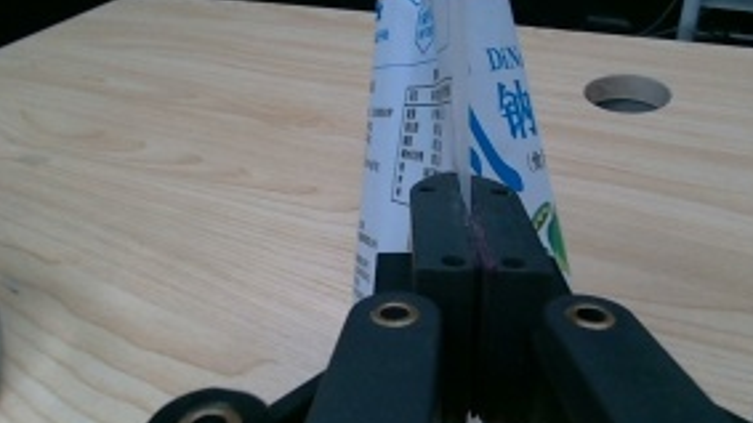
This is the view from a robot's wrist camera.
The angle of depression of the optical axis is 38°.
